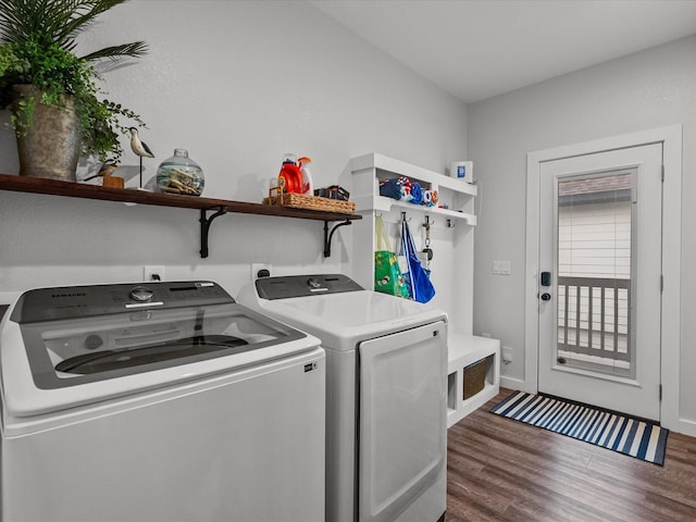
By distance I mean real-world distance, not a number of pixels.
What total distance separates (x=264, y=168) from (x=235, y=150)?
18cm

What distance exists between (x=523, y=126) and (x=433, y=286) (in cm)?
168

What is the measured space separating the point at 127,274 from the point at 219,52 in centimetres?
111

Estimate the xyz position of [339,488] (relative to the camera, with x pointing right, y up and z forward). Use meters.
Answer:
(-0.03, -0.78, 1.27)

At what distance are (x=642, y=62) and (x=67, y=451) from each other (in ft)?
12.4

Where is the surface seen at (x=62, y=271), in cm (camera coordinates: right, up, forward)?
(-105, -4, 136)

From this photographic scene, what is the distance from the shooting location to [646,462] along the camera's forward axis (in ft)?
7.10

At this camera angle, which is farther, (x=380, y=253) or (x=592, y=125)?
(x=592, y=125)

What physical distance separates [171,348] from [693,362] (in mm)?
3226

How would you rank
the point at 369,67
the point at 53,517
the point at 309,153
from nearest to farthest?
1. the point at 53,517
2. the point at 309,153
3. the point at 369,67

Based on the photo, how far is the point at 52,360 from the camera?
35.1 inches

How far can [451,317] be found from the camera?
3385mm

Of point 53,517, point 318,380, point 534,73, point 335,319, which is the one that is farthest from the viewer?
point 534,73

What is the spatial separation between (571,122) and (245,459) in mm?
3354

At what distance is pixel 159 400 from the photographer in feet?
2.68

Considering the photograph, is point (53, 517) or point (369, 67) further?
point (369, 67)

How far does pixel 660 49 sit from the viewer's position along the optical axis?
8.59ft

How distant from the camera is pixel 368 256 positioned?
2305 millimetres

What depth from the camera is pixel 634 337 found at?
2.73 meters

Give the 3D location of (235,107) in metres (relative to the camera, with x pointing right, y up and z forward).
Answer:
(-0.56, 0.76, 1.83)

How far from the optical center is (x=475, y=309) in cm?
359

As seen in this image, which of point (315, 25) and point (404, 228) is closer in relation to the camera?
point (315, 25)

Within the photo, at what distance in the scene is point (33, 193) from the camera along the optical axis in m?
1.29
